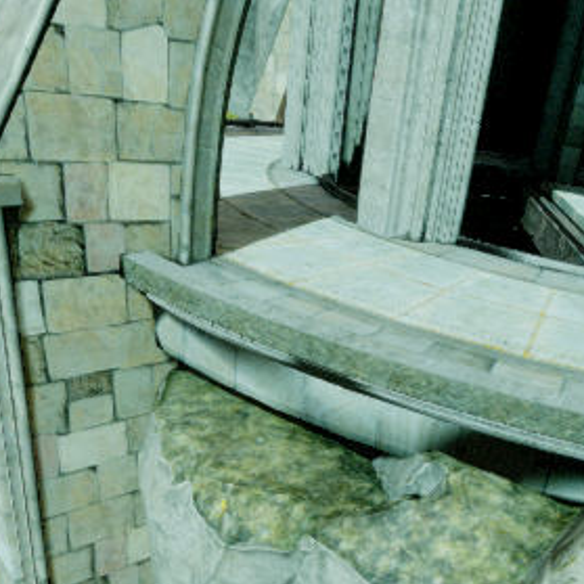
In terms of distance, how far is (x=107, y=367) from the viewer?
5.73 metres

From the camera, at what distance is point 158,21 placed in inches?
206

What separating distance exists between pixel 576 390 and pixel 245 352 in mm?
2391

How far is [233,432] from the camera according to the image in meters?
4.86

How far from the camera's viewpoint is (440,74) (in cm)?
687

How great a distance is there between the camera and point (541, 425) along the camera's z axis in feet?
12.0

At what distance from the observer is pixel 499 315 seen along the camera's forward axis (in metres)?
5.35

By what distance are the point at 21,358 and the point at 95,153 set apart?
156 centimetres

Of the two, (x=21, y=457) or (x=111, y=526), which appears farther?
(x=111, y=526)

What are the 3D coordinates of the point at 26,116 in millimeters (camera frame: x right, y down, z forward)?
(-1632, -1052, 4919)

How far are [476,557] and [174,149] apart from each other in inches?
147

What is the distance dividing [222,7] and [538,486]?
4.05 metres

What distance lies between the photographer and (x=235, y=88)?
17.9 meters

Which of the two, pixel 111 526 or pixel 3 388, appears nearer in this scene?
pixel 3 388

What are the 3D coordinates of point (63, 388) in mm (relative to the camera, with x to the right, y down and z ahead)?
(-1740, 801, 5571)

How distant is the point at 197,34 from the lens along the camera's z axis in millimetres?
5405

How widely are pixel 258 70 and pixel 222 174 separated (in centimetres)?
818

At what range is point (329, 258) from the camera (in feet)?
21.0

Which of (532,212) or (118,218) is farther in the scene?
(532,212)

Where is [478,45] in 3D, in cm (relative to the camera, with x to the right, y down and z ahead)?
(187, -236, 687)

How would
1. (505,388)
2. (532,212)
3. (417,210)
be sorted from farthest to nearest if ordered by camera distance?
(532,212)
(417,210)
(505,388)

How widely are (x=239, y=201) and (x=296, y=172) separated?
8.68 ft

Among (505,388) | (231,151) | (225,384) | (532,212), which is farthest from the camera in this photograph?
(532,212)
